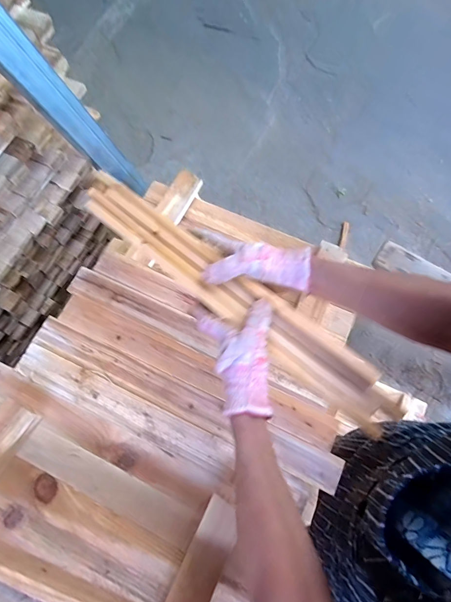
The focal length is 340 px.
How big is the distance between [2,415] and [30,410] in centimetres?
3.8

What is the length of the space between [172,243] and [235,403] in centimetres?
23.6

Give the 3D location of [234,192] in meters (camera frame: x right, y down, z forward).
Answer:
(0.057, -0.703, 2.201)

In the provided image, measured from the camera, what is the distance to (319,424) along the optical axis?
1.743ft

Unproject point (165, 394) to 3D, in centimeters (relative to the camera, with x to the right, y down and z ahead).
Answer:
(-9.7, 15.1, 54.9)

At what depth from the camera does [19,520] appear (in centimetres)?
47.8

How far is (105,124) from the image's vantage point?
2125 millimetres

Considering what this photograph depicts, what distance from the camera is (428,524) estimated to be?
0.281 m

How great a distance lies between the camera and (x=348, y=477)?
2.051 feet

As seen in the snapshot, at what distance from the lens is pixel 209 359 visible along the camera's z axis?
0.566 metres

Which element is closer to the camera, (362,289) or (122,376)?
(362,289)

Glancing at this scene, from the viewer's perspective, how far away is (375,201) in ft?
6.978

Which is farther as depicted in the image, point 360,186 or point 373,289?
point 360,186

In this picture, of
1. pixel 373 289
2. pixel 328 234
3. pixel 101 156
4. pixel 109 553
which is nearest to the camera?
pixel 373 289

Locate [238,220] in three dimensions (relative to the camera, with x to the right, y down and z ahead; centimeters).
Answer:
(2.8, -17.1, 71.8)

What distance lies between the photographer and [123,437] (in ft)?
1.725

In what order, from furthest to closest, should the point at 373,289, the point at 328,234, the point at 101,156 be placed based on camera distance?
the point at 328,234, the point at 101,156, the point at 373,289

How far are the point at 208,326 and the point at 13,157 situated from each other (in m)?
0.512

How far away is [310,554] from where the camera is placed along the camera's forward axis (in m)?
0.316

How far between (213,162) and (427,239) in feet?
4.636

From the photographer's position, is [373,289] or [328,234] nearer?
[373,289]

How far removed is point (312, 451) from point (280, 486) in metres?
0.180

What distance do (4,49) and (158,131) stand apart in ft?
6.589
